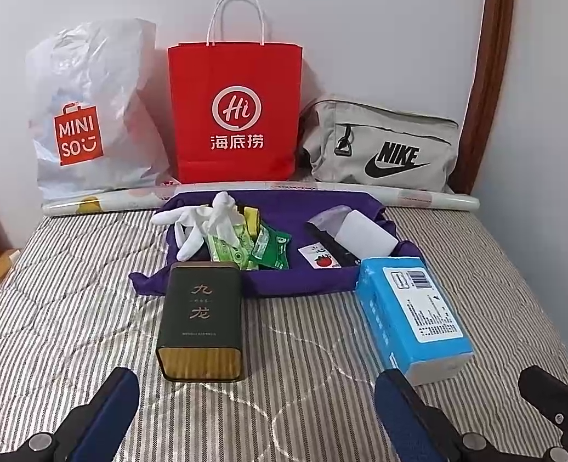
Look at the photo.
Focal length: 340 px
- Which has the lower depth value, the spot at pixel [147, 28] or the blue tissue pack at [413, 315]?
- Between the spot at pixel [147, 28] and the blue tissue pack at [413, 315], the one closer to the camera is the blue tissue pack at [413, 315].
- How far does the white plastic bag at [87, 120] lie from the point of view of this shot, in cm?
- Looking through the camera, the white plastic bag at [87, 120] is about 46.2 cm away.
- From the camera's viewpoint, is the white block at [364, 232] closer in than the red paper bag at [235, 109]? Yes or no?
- yes
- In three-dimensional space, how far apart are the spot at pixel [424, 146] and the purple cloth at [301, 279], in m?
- The actual distance between the spot at pixel [424, 146] and the purple cloth at [301, 279] is close to 0.424 m.
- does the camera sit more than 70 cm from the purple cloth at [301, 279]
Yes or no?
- no
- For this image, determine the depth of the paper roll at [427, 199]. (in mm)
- In camera coordinates, the paper roll at [427, 199] has a depth of 646 mm.
